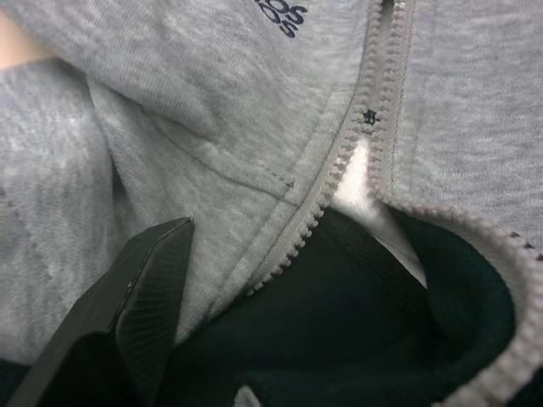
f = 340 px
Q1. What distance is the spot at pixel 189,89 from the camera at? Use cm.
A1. 9.1 cm.

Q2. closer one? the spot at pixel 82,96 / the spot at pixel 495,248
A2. Going with the spot at pixel 495,248.

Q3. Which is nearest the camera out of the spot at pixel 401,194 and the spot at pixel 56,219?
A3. The spot at pixel 56,219 is in front.

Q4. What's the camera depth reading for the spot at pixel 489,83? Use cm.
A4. About 10.8 cm from the camera.

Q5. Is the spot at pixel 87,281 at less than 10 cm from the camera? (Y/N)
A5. Y

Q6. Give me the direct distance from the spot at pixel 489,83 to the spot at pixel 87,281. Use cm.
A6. Just about 13.3 cm.

